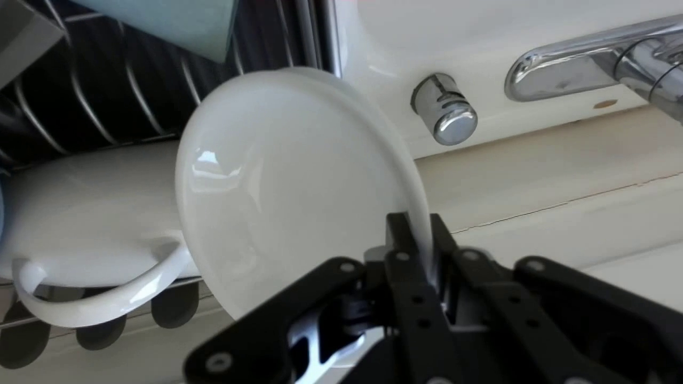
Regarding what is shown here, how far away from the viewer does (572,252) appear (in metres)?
0.425

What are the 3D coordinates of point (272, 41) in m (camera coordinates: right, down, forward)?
(-0.047, -0.103, 0.265)

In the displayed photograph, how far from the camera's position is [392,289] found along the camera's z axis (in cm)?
10.2

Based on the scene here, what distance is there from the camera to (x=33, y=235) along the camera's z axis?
0.776 ft

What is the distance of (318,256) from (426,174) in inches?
11.40

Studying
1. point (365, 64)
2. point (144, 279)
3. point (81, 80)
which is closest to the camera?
point (144, 279)

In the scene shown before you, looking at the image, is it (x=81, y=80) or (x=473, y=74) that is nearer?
(x=81, y=80)

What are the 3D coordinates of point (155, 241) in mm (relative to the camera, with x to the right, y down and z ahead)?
(-110, 28, 231)

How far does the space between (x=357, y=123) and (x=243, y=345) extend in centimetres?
9.6

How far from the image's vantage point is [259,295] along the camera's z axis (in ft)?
0.674

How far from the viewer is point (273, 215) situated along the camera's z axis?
0.666 feet

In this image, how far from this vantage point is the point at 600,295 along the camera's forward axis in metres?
0.104

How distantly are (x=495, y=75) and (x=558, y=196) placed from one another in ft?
0.535

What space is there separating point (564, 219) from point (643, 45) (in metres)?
0.185

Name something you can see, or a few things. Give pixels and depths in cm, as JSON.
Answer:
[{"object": "white mug", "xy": [102, 213], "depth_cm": 23.7}, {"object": "white bowl", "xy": [288, 182], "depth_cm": 19.2}]

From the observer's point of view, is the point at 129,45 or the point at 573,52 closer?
the point at 129,45

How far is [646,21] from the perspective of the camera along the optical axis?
37.7 cm

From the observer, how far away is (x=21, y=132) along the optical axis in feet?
0.791
